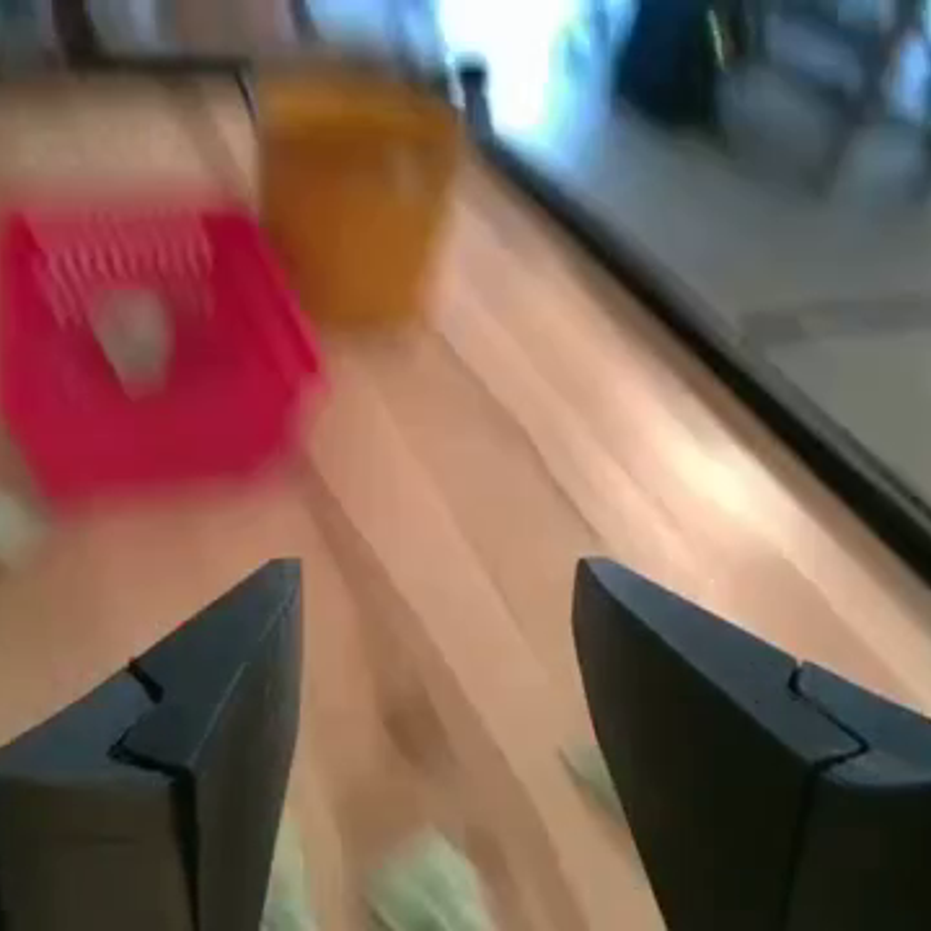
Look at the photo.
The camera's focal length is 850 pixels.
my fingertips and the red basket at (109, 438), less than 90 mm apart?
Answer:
no
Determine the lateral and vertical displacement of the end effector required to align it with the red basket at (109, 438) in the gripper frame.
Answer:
left 102 mm, down 38 mm
